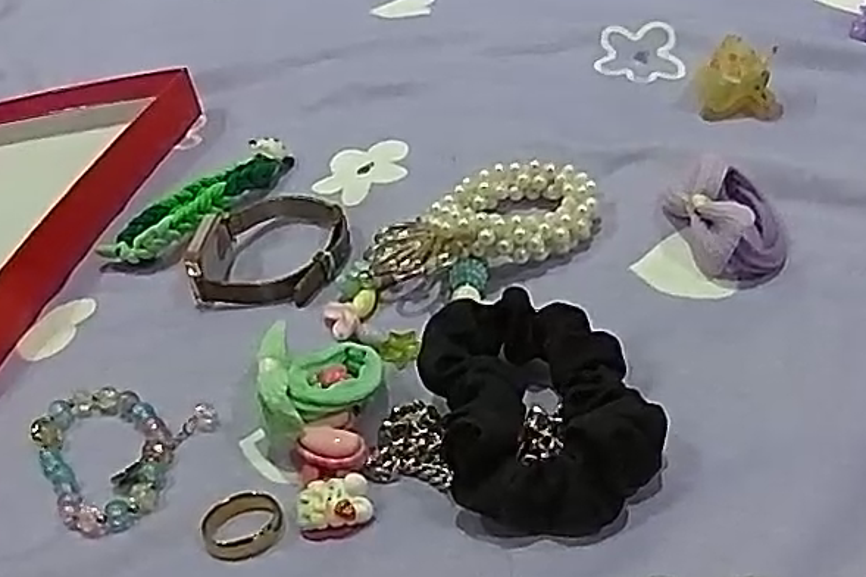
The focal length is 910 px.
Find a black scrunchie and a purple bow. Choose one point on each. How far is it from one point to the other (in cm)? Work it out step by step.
Black scrunchie: at (478, 352), depth ≈ 26.5 cm
Purple bow: at (724, 212), depth ≈ 28.2 cm
Offset in the image plane ≈ 9.5 cm
Depth offset = 28.2 − 26.5 = 1.7 cm
Straight-line distance = √(offset in the image plane² + depth offset²) = √(9.5² + 1.7²) = 9.7 cm
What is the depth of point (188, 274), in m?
0.335
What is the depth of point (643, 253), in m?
0.306
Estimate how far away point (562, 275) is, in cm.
30.7
